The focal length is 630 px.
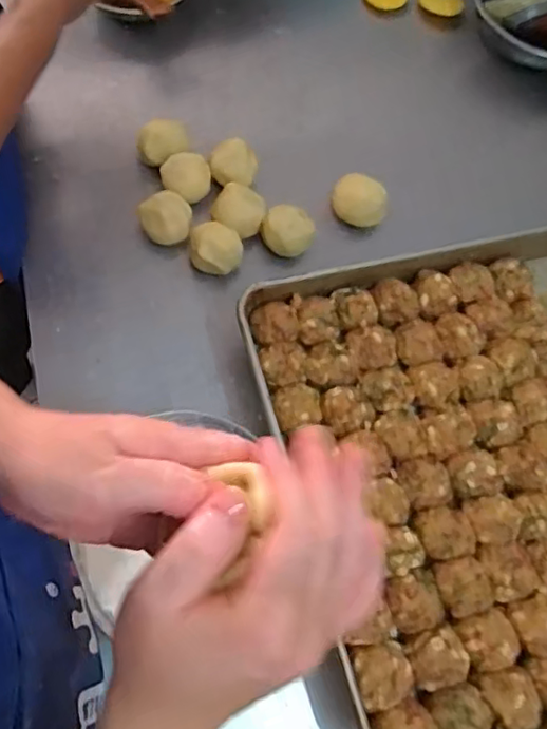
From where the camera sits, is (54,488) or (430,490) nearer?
(54,488)

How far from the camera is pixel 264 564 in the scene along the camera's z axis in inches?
10.74

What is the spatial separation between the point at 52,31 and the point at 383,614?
53.9cm

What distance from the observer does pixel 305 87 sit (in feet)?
2.505

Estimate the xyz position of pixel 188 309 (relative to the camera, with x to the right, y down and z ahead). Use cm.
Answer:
(-8.9, -5.9, 64.7)

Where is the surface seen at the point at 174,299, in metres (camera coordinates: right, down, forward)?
(-0.104, -0.070, 0.654)

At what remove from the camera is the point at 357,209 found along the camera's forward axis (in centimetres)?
69.0

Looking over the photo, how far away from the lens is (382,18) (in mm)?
815

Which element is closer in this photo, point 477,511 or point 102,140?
point 477,511

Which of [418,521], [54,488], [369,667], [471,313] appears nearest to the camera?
[54,488]

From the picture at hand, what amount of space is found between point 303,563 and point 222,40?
0.710m

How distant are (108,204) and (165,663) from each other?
1.786 feet

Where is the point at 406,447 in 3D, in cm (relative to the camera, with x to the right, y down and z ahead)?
(11.1, 6.7, 59.1)

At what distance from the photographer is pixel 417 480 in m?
0.587

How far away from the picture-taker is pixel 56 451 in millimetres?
278

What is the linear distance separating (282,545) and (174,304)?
41.3 cm

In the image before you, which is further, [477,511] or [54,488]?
[477,511]

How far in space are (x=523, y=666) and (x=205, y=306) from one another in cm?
39.9

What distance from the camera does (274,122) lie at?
74.3cm

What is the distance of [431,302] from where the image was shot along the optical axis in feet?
2.138

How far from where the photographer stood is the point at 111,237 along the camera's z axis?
26.97 inches

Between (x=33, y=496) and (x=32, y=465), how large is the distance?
0.044ft

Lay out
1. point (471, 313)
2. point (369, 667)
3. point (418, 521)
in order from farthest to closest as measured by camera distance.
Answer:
point (471, 313), point (418, 521), point (369, 667)
